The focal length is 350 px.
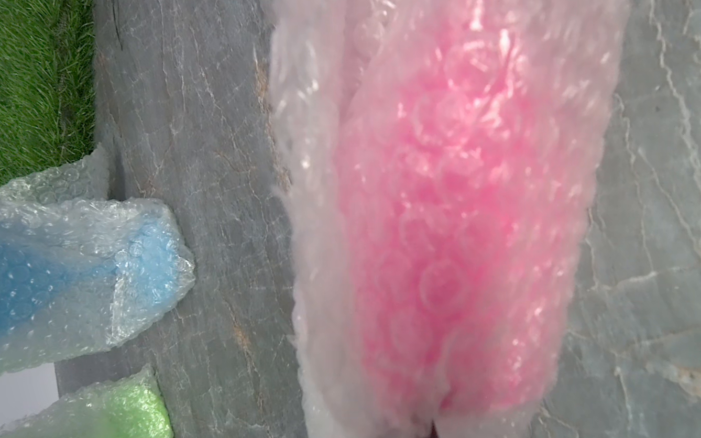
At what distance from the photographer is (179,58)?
0.930 feet

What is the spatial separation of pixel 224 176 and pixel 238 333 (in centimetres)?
10.7

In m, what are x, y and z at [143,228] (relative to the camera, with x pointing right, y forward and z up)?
(-0.155, 0.292, -0.007)

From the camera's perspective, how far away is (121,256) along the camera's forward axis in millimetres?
295

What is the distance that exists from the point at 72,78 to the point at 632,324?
0.451m

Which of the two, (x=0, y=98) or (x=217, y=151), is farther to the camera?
(x=0, y=98)

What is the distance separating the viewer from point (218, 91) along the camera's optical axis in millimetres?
261

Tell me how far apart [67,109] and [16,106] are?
0.046 meters

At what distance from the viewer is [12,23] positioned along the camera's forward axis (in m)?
0.346

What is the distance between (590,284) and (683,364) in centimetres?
4.1

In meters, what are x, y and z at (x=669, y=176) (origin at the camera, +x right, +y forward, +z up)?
(0.118, 0.116, 0.015)

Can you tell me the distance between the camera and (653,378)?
0.123 m

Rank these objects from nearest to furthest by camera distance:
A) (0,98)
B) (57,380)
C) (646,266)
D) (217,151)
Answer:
(646,266)
(217,151)
(0,98)
(57,380)

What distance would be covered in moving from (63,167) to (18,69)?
0.135m

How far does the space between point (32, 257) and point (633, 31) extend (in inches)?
13.07

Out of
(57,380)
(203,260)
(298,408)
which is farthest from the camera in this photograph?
(57,380)

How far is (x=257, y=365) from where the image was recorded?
0.261 m

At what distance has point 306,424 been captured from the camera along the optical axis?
0.238 m

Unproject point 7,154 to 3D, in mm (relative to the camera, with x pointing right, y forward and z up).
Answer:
(-315, 376, 55)

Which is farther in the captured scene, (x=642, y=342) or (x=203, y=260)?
(x=203, y=260)

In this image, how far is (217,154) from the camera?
268 millimetres

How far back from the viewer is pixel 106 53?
13.56 inches

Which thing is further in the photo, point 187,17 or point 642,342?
point 187,17
